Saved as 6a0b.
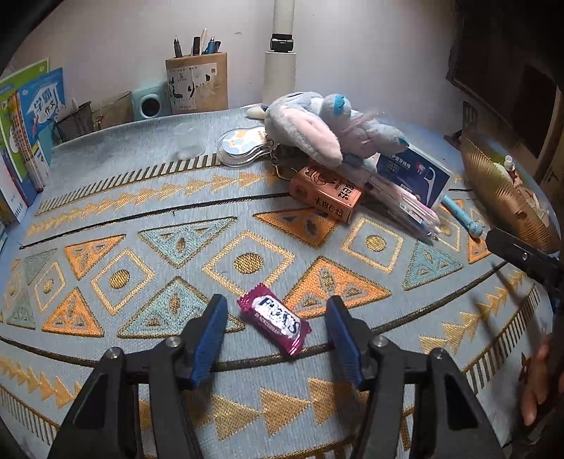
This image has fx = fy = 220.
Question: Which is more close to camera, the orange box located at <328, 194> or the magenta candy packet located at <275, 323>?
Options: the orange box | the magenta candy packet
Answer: the magenta candy packet

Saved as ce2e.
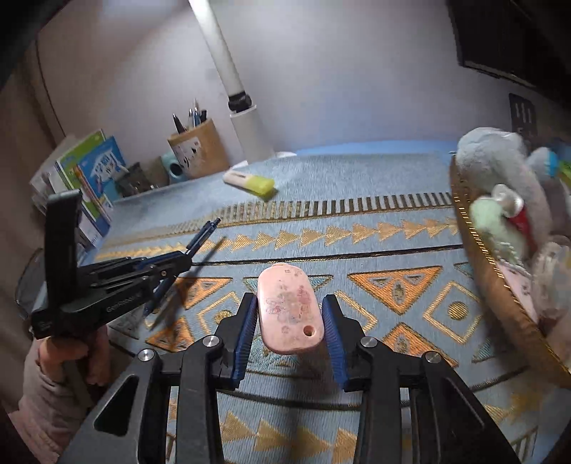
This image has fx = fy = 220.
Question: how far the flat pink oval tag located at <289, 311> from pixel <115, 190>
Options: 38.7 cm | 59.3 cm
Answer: 59.3 cm

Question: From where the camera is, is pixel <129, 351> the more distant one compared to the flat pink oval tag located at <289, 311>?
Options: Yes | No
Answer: Yes

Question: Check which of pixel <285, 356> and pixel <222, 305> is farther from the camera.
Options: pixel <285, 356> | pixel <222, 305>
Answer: pixel <222, 305>

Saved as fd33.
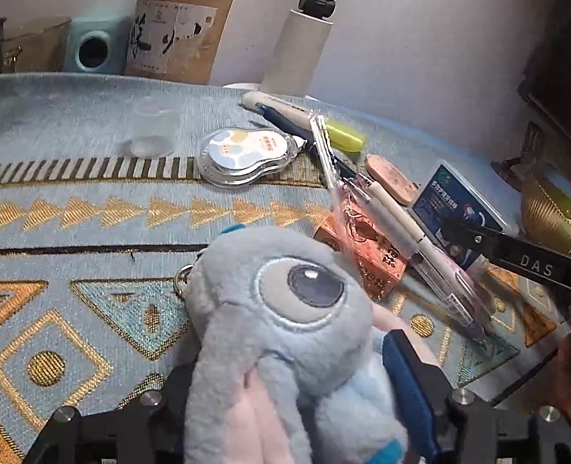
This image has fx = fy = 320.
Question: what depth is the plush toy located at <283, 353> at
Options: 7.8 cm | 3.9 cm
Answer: 7.8 cm

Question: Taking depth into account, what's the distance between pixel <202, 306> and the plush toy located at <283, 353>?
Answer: 3.1 cm

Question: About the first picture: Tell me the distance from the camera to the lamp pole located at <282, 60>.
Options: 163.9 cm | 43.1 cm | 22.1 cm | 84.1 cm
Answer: 22.1 cm

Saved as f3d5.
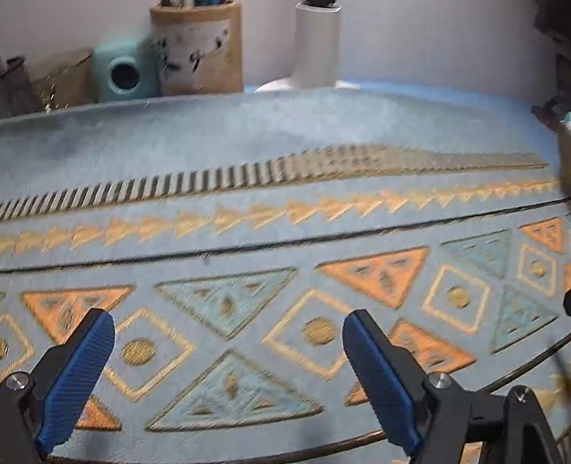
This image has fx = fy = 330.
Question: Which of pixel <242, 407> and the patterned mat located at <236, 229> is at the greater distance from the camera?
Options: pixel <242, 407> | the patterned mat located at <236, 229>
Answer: the patterned mat located at <236, 229>

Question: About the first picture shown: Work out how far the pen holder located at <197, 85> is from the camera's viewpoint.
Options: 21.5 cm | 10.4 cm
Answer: 21.5 cm

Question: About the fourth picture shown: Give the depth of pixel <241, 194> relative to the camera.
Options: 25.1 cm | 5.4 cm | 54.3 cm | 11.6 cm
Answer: 25.1 cm

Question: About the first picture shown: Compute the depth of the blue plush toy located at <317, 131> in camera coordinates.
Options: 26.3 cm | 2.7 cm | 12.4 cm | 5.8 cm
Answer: 12.4 cm

